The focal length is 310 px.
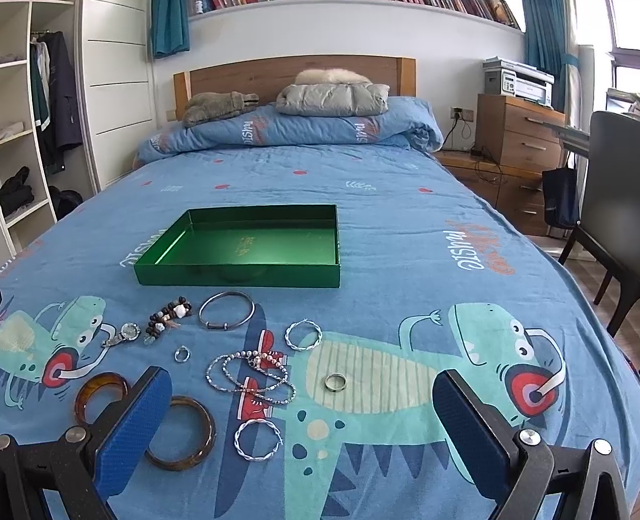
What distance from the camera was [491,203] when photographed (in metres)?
1.616

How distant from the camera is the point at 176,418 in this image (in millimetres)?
234

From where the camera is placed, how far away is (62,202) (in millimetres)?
1235

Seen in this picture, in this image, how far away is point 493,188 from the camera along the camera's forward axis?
156.4 cm

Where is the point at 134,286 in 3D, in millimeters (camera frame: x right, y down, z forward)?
(-282, 37, 406)

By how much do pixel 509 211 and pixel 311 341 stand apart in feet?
5.926

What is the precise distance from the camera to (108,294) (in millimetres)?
390

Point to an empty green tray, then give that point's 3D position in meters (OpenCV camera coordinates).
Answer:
(241, 279), at (-0.103, 0.025, 0.395)

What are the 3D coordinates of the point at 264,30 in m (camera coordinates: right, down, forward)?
(-0.326, -1.483, 1.552)

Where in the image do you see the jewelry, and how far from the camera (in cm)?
[246,374], 28.3 cm

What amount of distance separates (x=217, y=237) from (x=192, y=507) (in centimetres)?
43.8

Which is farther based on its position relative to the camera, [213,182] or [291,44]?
[291,44]

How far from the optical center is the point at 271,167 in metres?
1.018

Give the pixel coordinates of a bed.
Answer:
(395,219)

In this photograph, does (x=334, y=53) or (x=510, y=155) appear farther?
(x=334, y=53)

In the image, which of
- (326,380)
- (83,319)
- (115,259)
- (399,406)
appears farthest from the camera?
(115,259)

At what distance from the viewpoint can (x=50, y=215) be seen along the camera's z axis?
1080mm

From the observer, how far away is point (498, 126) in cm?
148.2

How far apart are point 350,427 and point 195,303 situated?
24.9cm

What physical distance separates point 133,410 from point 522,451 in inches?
4.30
